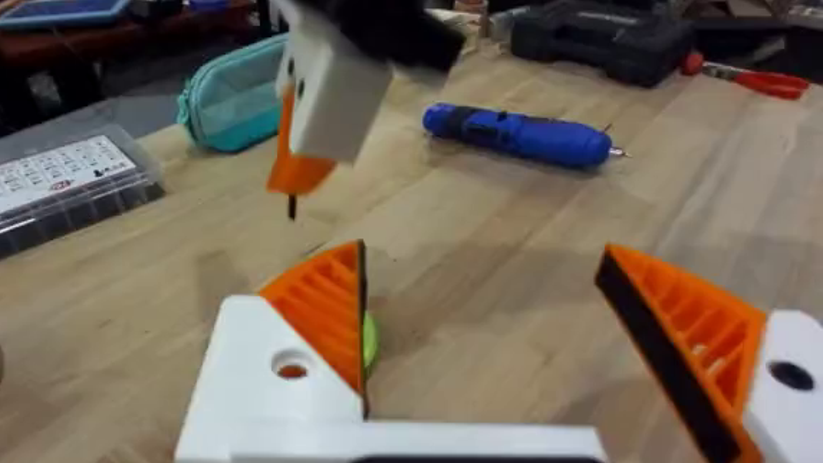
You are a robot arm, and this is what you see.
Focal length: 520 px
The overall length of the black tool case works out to 26.0 cm.
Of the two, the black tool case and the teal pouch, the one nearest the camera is the teal pouch.
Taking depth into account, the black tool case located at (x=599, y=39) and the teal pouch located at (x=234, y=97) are 54.1 cm apart.
